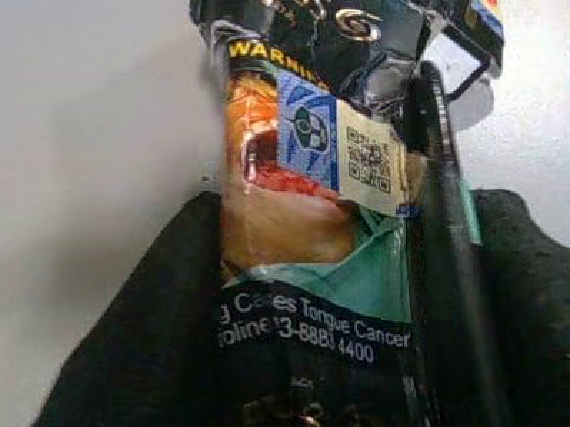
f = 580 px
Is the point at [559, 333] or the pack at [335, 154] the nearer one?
The point at [559, 333]
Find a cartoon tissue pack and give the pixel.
Cartoon tissue pack not visible
